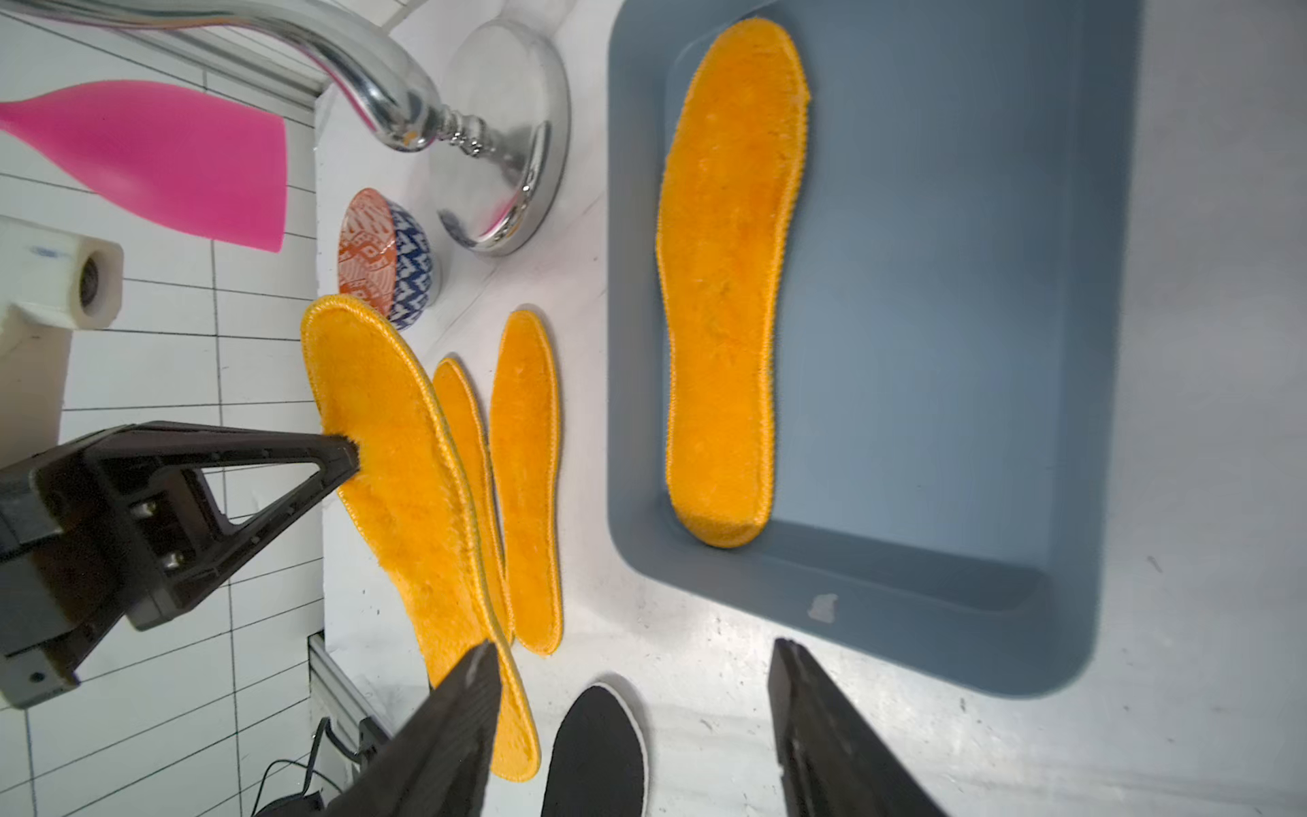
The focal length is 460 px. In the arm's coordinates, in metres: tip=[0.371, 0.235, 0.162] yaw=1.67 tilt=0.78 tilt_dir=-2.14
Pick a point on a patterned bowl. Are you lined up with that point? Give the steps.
Patterned bowl: pixel (388, 274)
Going straight down, the gripper lands at: (833, 527)
Error right in the picture ≈ -0.320 m
Error up in the picture ≈ 0.145 m
Picture right, in the arm's axes = (cos(yaw), sin(yaw)) = (cos(1.67), sin(1.67)) = (-0.099, 0.995)
Picture up, in the arm's axes = (-sin(yaw), cos(yaw)) = (-0.995, -0.099)
Move = error right * picture right + error up * picture up = -0.320 * (-0.099, 0.995) + 0.145 * (-0.995, -0.099) = (-0.113, -0.333) m
Target = tip + move = (0.371, 0.235) + (-0.113, -0.333) = (0.258, -0.098) m
Distance to move = sqrt((-0.113)^2 + (-0.333)^2) = 0.352 m
Lined up (within 0.02 m)? 0.352 >= 0.02, so no
